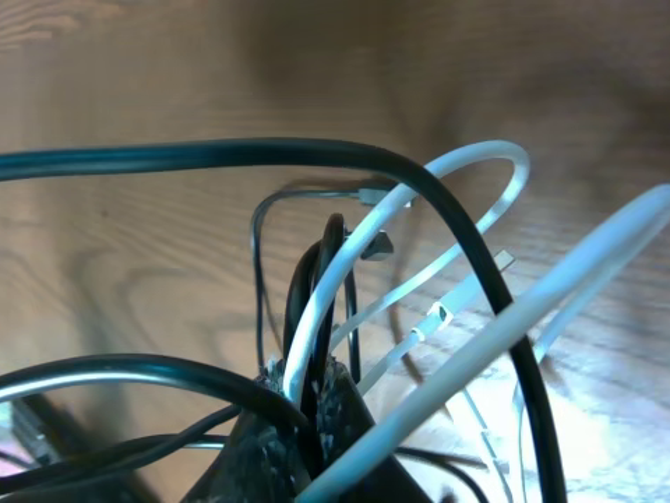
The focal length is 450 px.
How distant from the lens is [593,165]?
153mm

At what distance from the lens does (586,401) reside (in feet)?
0.53

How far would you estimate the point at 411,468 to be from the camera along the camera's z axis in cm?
20.2

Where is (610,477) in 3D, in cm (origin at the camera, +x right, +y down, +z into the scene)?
(9.1, 7.5, 15.8)

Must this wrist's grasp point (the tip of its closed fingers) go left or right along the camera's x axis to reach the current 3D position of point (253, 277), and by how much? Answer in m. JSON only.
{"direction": "left", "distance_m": 0.037}

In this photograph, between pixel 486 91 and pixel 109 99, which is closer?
pixel 486 91

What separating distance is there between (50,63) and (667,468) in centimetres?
50.4

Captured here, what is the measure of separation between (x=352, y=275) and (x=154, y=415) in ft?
0.73

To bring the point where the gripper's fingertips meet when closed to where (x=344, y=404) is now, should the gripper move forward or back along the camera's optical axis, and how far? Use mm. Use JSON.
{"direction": "back", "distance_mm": 17}

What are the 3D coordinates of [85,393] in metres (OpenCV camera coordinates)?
(-0.238, 0.136, 0.411)

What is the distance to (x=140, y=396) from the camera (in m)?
0.35

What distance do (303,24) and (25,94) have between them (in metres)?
0.38

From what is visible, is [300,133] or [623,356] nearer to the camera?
[623,356]

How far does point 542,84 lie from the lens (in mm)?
159

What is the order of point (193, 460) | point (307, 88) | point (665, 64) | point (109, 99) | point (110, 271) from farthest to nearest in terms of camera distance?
point (110, 271), point (109, 99), point (193, 460), point (307, 88), point (665, 64)

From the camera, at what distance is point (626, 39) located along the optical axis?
14.5 cm

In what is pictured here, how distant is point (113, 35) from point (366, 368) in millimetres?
303

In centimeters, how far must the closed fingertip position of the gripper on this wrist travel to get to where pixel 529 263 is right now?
11.0

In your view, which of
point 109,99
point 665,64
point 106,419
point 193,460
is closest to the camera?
point 665,64

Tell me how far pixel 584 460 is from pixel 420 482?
6.8 centimetres

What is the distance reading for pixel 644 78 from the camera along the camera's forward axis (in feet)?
0.47

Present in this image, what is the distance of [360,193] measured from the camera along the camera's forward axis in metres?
0.21

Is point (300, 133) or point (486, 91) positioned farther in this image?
point (300, 133)

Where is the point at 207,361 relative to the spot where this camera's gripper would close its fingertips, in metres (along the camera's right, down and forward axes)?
(-0.074, 0.037, 0.194)

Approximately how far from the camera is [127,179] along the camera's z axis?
1.081 ft

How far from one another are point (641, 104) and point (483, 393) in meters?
0.11

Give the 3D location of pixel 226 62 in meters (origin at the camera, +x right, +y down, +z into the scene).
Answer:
(-0.062, -0.108, 0.252)
